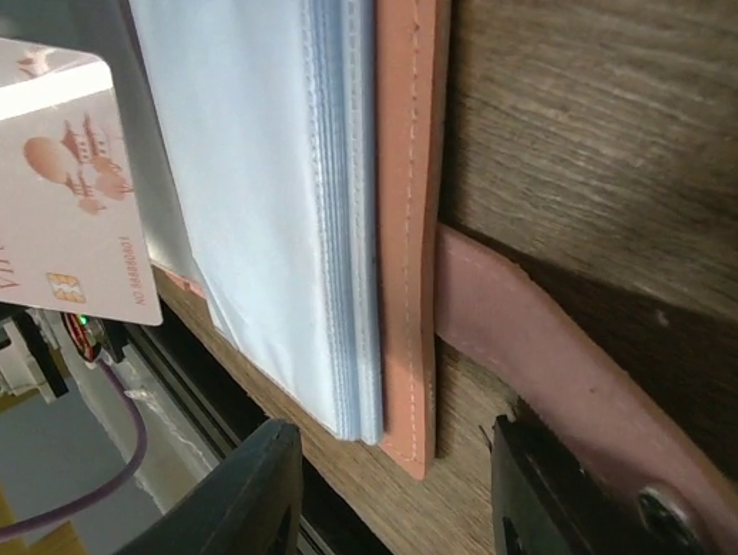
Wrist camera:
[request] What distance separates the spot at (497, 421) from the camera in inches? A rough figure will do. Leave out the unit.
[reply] 4
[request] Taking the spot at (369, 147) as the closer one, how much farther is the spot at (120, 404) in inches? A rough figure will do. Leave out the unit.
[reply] 18
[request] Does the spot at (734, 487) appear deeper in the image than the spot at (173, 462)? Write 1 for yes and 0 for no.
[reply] 0
